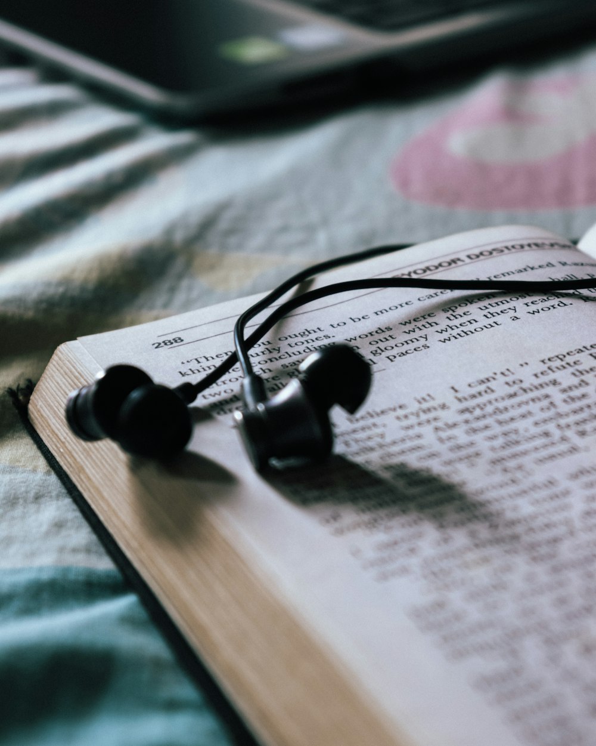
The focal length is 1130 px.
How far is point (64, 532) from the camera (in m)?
0.177
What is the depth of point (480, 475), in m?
0.162
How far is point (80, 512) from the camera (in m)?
0.181
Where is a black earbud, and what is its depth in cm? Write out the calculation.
Location: (301, 407)
Endpoints: (247, 450), (363, 360)
Apparent span = √((363 − 247)² + (450 − 360)²) = 147 px
Physical span ≈ 2.1 cm
Depth = focal length × physical span ÷ apparent span = 1130 × 2.1 ÷ 147 = 16.1 cm
